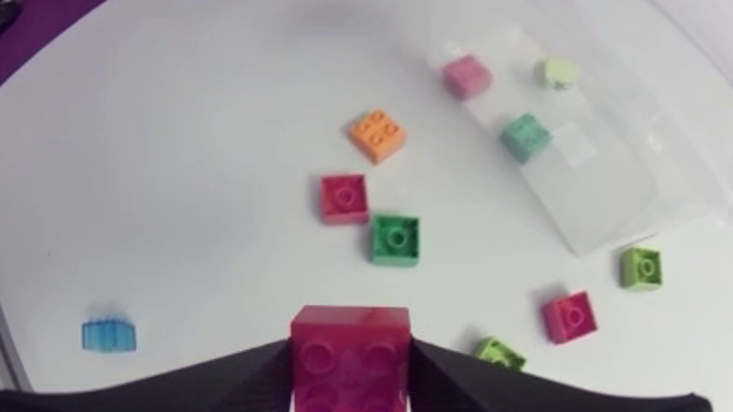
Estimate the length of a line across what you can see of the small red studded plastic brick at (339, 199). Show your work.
Real size ≈ 3.3 cm
Edge pixels: (321, 199), (367, 199)
Apparent size = 367 - 321 = 46 px
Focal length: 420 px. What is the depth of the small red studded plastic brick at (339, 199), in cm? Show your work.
Depth = focal length × real size / apparent size = 420 × 3.3 / 46 = 30.1 cm
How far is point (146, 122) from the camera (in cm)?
34.5
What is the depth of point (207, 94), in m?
0.354
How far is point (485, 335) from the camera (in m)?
0.286
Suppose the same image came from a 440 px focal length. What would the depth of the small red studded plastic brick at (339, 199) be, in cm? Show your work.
Depth = focal length × real size / apparent size = 440 × 3.3 / 46 = 31.6 cm
